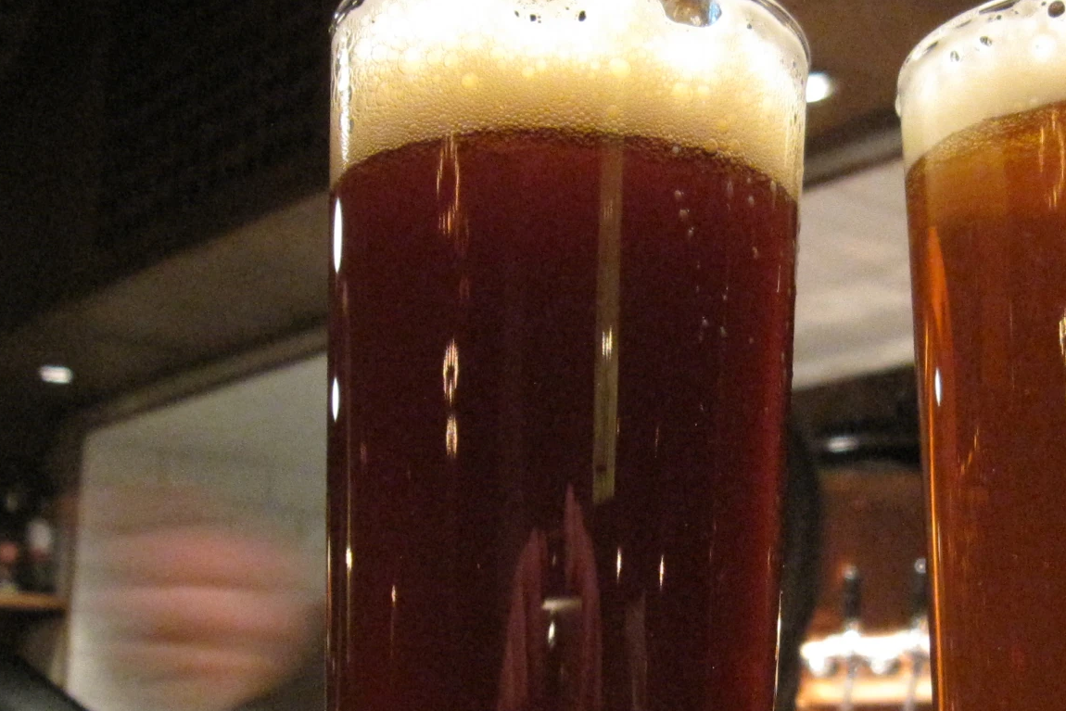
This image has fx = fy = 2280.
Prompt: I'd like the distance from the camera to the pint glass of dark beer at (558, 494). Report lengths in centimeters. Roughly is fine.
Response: 29 cm

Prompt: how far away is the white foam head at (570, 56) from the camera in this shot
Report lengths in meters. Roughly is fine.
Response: 0.30 m

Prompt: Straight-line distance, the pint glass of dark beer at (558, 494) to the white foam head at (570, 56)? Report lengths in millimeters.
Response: 58 mm

